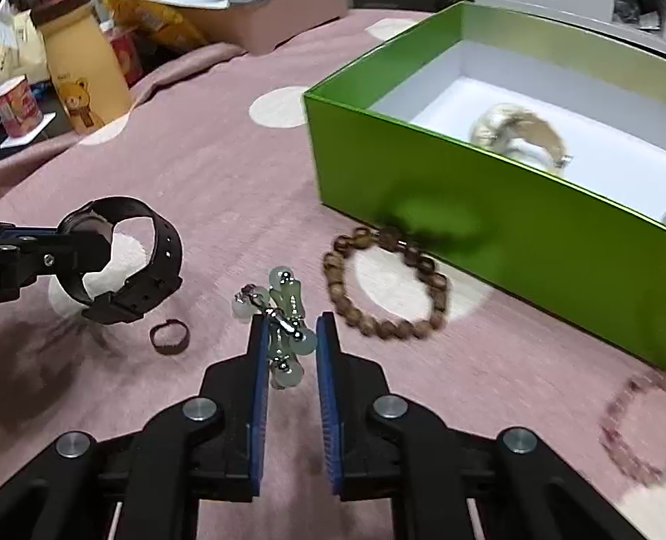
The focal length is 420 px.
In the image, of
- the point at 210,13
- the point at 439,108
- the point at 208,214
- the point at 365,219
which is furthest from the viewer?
the point at 210,13

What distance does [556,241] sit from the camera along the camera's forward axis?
156 mm

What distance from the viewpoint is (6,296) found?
0.116 metres

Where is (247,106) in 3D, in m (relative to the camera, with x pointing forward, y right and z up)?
(0.338, -0.072, 0.139)

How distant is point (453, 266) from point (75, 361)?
8.04 inches

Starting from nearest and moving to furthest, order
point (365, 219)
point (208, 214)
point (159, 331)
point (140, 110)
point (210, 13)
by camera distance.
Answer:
point (159, 331)
point (365, 219)
point (208, 214)
point (140, 110)
point (210, 13)

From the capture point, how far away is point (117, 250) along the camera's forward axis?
0.243 metres

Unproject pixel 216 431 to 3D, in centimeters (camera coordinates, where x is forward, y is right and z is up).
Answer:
(7.5, -2.1, -3.1)

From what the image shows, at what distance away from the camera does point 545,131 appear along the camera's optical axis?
0.239m

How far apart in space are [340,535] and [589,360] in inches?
5.17

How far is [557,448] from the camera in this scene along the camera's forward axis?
0.483 ft

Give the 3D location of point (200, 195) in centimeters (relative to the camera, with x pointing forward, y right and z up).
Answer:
(26.8, -8.8, 4.9)

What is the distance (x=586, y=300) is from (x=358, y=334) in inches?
4.19

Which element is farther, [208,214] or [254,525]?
[208,214]

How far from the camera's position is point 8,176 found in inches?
11.38

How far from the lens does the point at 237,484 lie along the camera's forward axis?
6.5 centimetres

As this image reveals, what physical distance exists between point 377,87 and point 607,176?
0.558ft

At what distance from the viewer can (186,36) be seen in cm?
41.1

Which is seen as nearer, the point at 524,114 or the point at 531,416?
the point at 531,416

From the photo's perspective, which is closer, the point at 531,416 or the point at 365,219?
the point at 531,416

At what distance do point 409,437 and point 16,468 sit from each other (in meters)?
0.198

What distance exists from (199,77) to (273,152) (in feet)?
0.594

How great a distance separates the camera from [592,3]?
1.180m
